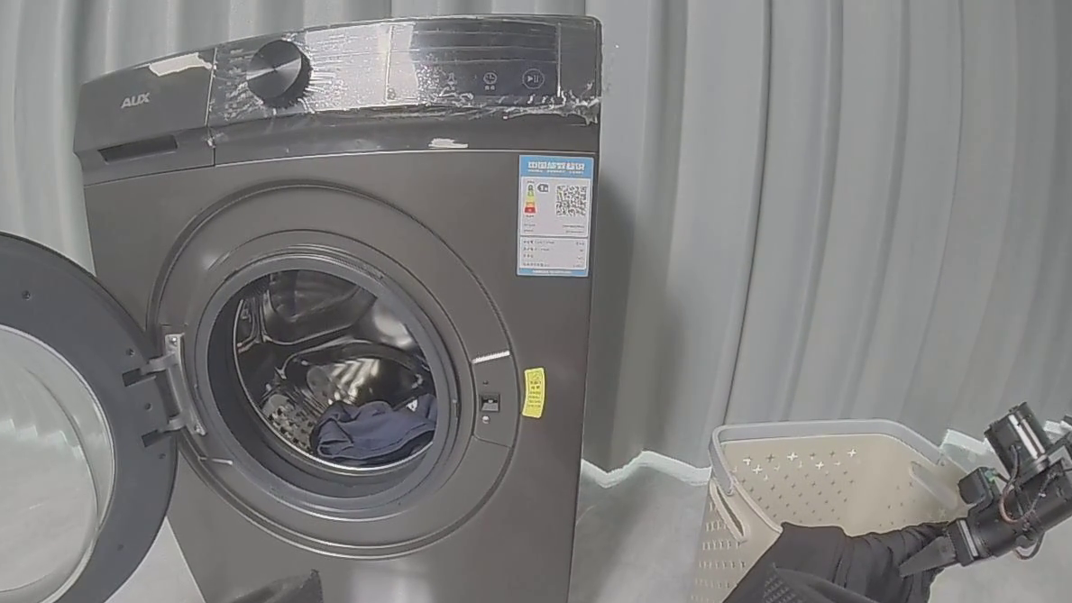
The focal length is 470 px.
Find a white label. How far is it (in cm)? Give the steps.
Location: (554, 197)
Edge pixels: (552, 275), (556, 156)
Size in the image = √((556 - 552)² + (275 - 156)²) = 119 px
Real size ≈ 10.9 cm
Distance from the camera = focal length × real size / size in the image = 470 × 10.9 / 119 = 43.1 cm
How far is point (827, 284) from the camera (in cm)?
104.3
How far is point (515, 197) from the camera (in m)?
0.41
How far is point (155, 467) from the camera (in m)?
0.45
